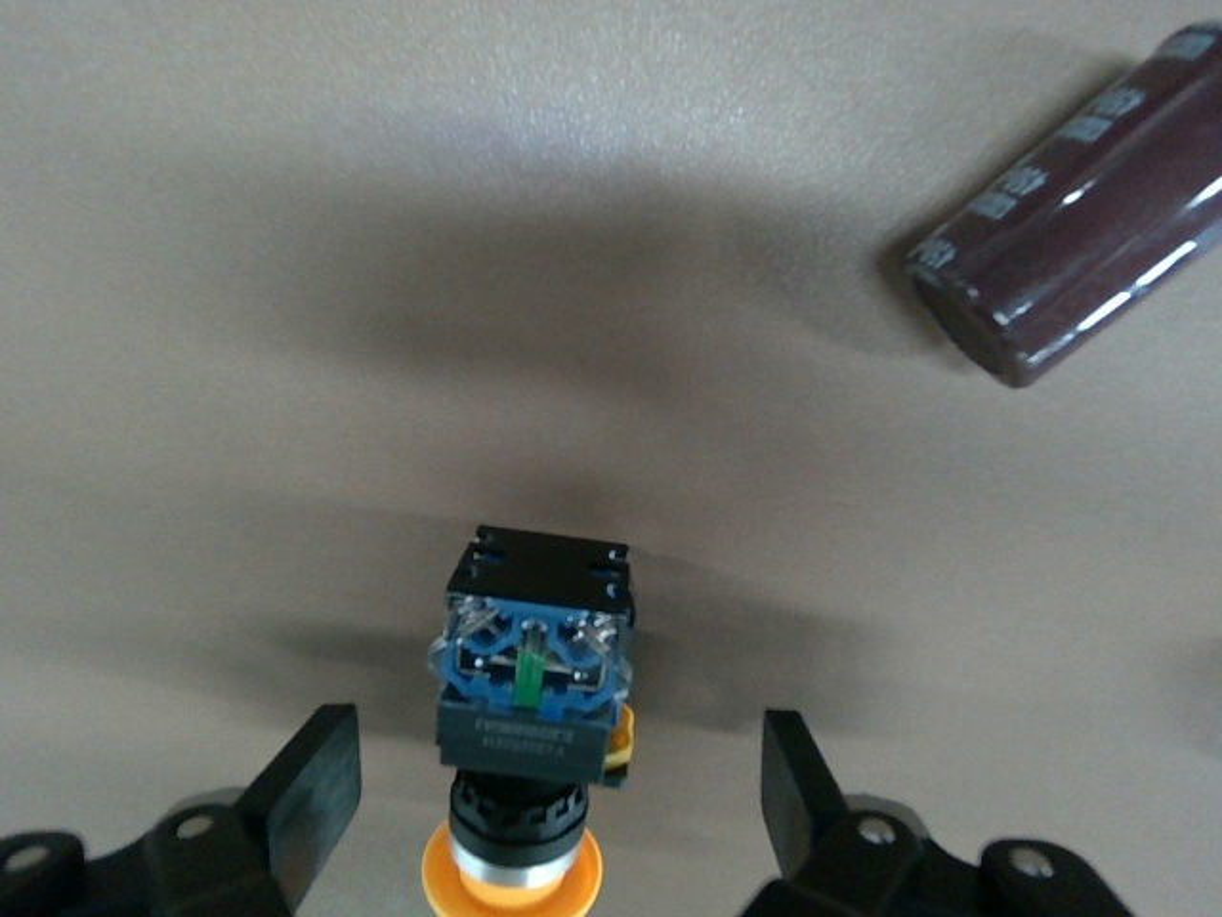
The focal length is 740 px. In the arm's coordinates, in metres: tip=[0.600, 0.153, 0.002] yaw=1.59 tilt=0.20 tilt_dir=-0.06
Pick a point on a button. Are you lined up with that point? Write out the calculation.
Button: pixel (529, 751)
Going straight down, the gripper lands at: (567, 730)
Gap right in the image: about -0.006 m
Gap up in the image: about 0.013 m, after correcting for the viewing angle (in raw pixels, the point is below the landing spot)
Image right, in the arm's axes = (cos(yaw), sin(yaw)) = (cos(1.59), sin(1.59)) = (-0.019, 1.000)
Image up, in the arm's axes = (-sin(yaw), cos(yaw)) = (-1.000, -0.019)
Move = gap right * image right + gap up * image up = -0.006 * (-0.019, 1.000) + 0.013 * (-1.000, -0.019) = (-0.013, -0.006) m
Goal = tip + move = (0.600, 0.153) + (-0.013, -0.006) = (0.587, 0.147) m
Distance to move = sqrt((-0.013)^2 + (-0.006)^2) = 0.014 m
Lined up (within 0.02 m)? 0.014 < 0.02, so yes
